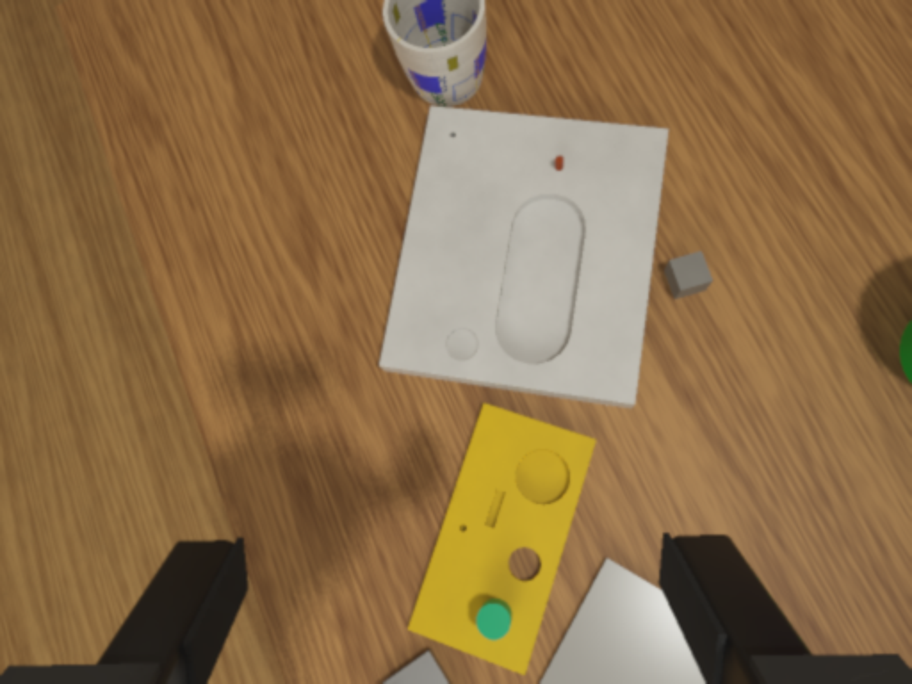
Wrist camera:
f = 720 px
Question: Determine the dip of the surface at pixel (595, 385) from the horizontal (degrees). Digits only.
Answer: 0

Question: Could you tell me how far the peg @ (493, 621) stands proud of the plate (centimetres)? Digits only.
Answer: 3

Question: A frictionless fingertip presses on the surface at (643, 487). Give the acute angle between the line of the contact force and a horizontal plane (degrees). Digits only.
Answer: 90

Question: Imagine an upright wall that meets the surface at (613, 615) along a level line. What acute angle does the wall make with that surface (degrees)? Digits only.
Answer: 90

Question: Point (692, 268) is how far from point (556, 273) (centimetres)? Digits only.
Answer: 9

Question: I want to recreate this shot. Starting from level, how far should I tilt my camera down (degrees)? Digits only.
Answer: 75

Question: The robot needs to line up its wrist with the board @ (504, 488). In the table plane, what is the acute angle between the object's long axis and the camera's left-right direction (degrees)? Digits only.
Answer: 71

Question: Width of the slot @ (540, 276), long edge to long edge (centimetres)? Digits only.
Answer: 5

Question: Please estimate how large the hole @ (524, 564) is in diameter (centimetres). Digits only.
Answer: 2

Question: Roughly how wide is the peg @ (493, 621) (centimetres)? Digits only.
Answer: 2

